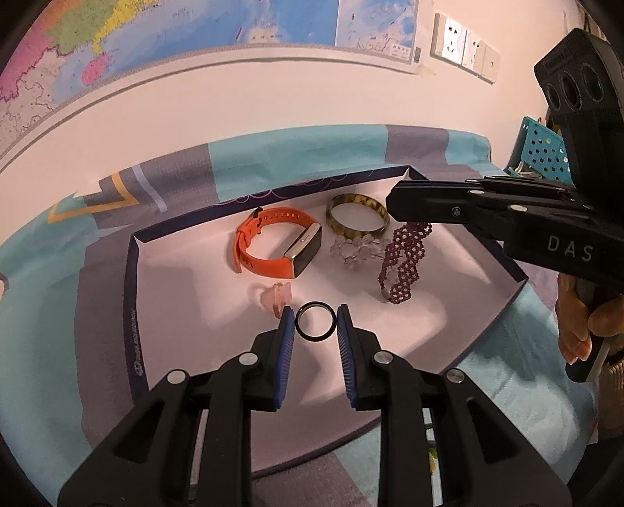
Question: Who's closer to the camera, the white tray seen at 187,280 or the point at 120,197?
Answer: white tray seen at 187,280

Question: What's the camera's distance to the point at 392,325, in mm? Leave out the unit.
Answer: 157

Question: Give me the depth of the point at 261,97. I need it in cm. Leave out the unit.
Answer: 23

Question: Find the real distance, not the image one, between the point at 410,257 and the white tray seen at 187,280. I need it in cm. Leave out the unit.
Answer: 16

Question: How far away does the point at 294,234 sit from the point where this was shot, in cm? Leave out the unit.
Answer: 21

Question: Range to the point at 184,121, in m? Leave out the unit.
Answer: 0.21

